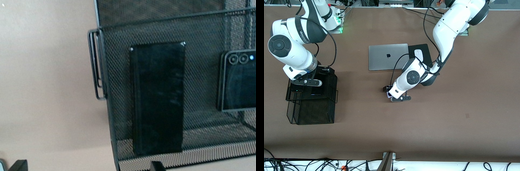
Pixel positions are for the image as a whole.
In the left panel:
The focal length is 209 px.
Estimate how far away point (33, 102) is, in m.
0.411
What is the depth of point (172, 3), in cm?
37.9
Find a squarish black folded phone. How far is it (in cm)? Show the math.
Pixel: (250, 80)
Endpoints: (246, 49), (246, 109)
Apparent size = 109 - 49 = 60 px
True size ≈ 8.1 cm
Distance = focal length * true size / apparent size = 209 * 8.1 / 60 = 28.2 cm
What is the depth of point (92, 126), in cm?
43.1
